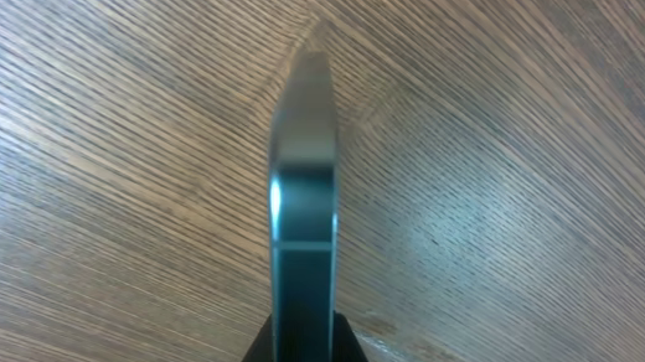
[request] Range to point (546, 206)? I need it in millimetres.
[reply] 188 mm
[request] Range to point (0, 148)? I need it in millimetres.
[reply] 137 mm
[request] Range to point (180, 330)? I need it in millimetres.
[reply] 183 mm
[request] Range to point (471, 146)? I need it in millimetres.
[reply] 168 mm
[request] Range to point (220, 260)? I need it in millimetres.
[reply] 171 mm
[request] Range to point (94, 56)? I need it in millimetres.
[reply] 131 mm
